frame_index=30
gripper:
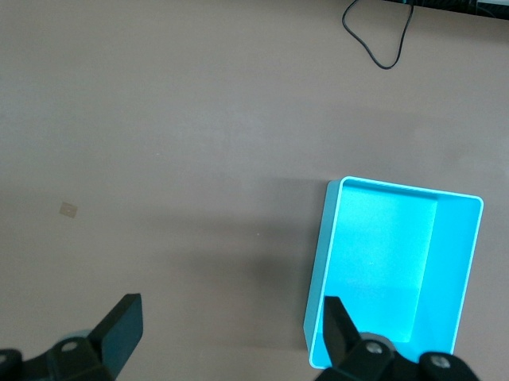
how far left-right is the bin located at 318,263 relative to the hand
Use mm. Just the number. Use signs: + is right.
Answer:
124
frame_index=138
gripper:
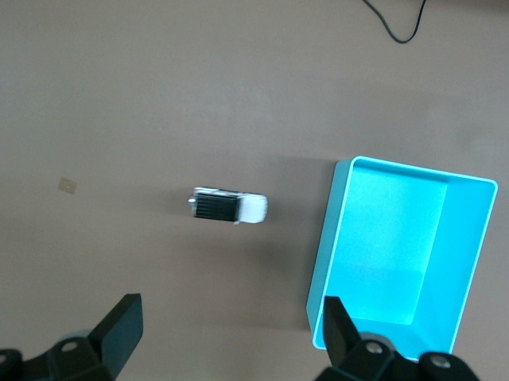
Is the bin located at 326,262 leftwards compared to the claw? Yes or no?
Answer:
No
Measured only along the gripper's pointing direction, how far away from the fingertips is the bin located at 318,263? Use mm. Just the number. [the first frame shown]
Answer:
370
